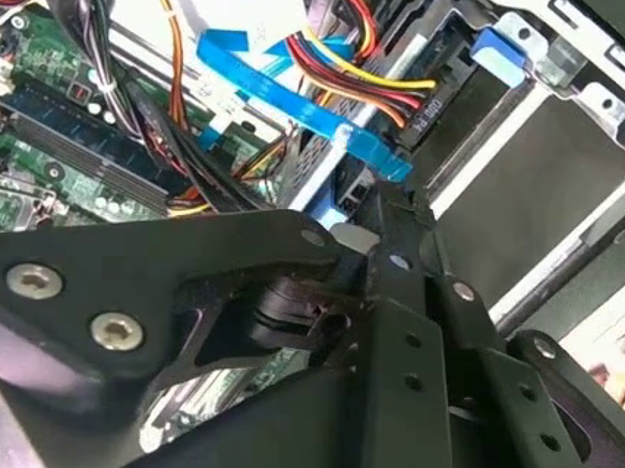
How far from the camera would you say the spot at pixel (x=410, y=315) is? Answer: It's roughly 9.5 centimeters from the lens.
What depth does the camera see the spot at pixel (x=501, y=419) at? Answer: The camera is 8.4 centimeters from the spot at pixel (x=501, y=419).
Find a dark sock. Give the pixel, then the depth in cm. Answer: The camera can't see the dark sock from here.
